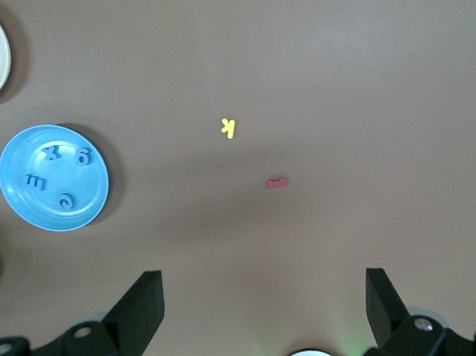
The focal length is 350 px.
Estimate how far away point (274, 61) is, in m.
0.60
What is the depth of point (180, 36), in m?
0.59
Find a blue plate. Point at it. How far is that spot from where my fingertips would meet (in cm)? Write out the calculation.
Where the fingertips would meet: at (264, 275), depth ≈ 16.4 cm
Blue plate: at (54, 175), depth ≈ 63.3 cm
Forward = object depth − fingertip depth = 63.3 − 16.4 = 46.9 cm
Right of the fingertips ≈ -42.0 cm
Down from the fingertips ≈ -1.2 cm
Distance = √(forward² + right² + down²) = √(46.9² + (-42.0)² + (-1.2)²) = 63.0 cm
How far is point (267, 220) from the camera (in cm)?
64.9
